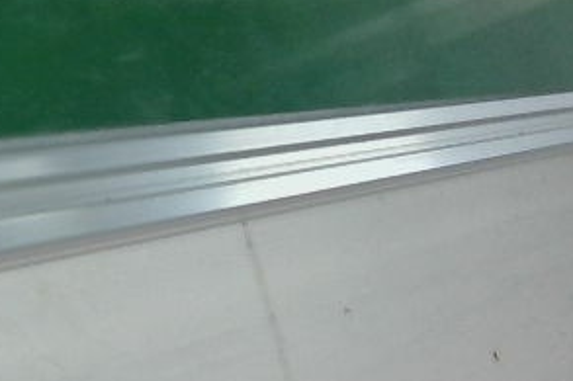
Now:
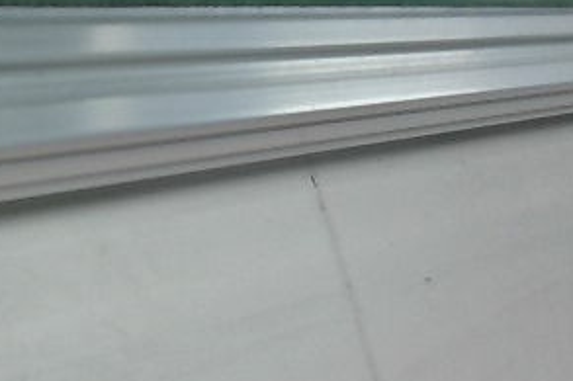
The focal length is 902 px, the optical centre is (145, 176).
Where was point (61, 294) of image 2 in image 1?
[3, 331]
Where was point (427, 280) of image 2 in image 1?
[346, 310]
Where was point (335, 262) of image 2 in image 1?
[260, 296]
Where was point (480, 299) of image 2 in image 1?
[395, 327]
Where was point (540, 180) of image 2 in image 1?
[455, 214]
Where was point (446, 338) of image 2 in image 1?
[363, 365]
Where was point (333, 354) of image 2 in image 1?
out of view
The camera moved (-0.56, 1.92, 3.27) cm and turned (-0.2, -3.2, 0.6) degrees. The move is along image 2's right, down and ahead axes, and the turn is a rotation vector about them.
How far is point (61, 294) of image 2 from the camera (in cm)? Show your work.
In image 1: (3, 331)
Lens distortion: small
Corrected for the turn = (3, 331) rotated by (0.2, 3.2, -0.6) degrees = (56, 328)
Shift in y = 328 - 294 = 34 px
Pixels from centre = 328 - 176 = 152 px
Depth = (focal length × move down - pixels from centre × move ahead) / shift = (902 × 1.92 - 152 × 3.27) / 34 = (1731.84 - 497.04) / 34 = 1234.8 / 34 = 36.3 cm
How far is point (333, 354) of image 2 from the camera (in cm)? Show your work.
In image 1: out of view, so can't triangulate
Depth ≈ 44.2 cm
